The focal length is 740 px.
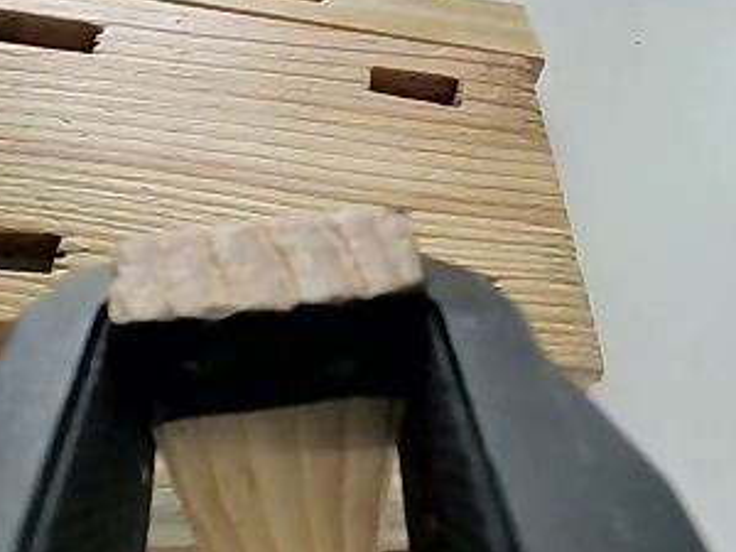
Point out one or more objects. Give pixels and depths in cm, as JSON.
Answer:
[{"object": "crossbar", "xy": [276, 457], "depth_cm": 8.8}]

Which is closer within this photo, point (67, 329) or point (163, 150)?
point (67, 329)

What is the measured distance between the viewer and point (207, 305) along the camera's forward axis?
7.3cm

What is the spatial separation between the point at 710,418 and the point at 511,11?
0.173 meters

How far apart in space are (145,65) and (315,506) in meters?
0.192

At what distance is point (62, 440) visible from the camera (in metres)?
0.062

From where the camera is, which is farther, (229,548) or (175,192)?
(175,192)

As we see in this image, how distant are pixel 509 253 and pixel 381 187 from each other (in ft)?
0.153

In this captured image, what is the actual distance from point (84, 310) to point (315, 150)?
0.178 metres

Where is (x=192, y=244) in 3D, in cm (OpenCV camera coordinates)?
(-1.9, -0.3, 7.7)

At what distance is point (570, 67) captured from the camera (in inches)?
13.35

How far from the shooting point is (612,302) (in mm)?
281

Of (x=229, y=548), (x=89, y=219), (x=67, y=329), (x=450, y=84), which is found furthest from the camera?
(x=450, y=84)

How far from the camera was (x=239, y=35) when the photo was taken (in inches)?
10.31

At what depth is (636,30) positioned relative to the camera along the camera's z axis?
0.365 m

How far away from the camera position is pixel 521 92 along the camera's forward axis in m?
0.286

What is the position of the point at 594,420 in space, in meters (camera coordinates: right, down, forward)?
(0.019, 0.012, 0.067)

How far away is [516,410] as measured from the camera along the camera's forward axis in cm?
6.6
